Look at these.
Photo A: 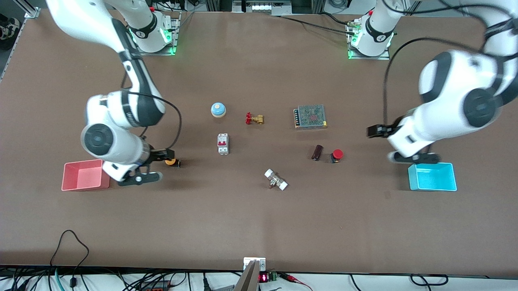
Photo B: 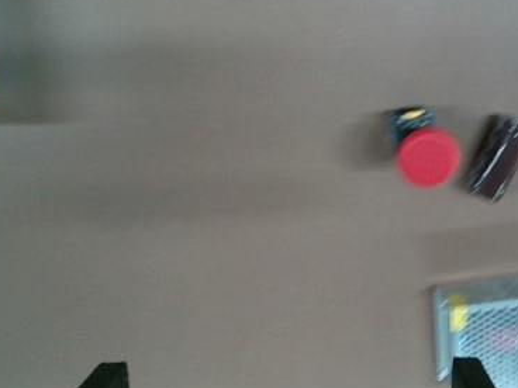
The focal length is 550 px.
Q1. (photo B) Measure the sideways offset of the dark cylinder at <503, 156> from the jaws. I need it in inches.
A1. 5.5 in to the right.

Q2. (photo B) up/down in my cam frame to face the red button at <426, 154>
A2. Up.

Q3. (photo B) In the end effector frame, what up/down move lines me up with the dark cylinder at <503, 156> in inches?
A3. 1.9 in up.

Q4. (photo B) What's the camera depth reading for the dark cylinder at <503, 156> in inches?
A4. 15.8 in.

